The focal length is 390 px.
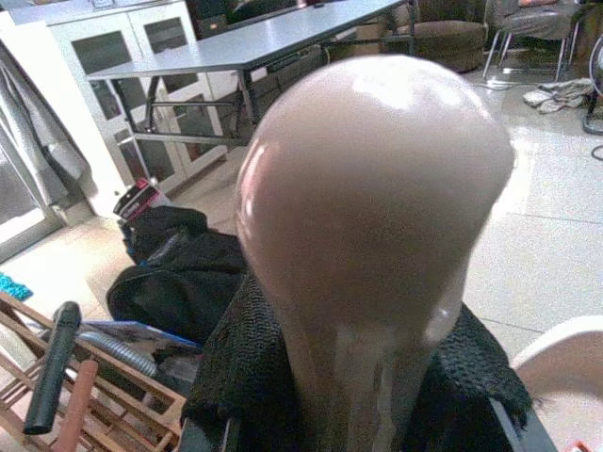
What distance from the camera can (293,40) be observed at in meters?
1.11

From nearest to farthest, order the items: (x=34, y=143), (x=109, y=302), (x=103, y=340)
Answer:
(x=103, y=340) → (x=109, y=302) → (x=34, y=143)

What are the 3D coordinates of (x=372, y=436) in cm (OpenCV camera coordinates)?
(1.1, 3.4, 6.2)

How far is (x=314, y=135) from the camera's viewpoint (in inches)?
2.54

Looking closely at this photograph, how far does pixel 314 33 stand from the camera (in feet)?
3.80

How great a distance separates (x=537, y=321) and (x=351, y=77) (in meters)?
1.07

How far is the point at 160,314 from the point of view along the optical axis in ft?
2.32

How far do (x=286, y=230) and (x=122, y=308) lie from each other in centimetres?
80.3

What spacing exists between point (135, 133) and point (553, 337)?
4.414 feet

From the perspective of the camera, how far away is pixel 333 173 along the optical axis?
6.3cm

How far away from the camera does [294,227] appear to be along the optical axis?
0.217 ft

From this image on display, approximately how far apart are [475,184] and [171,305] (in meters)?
0.72

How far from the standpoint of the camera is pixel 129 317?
75.0cm

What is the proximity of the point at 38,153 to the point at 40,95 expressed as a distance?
24.0cm

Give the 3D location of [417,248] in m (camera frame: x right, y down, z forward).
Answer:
(0.019, 0.004, 0.064)

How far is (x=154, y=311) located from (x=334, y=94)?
0.73 metres

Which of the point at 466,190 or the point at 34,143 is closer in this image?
the point at 466,190

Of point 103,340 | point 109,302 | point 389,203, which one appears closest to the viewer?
point 389,203

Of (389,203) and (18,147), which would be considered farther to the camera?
(18,147)

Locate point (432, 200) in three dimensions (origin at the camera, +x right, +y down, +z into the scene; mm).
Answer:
(21, -4, 63)

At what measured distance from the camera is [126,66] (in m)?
1.31

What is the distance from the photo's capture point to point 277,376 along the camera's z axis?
60mm

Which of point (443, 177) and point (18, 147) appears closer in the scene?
point (443, 177)
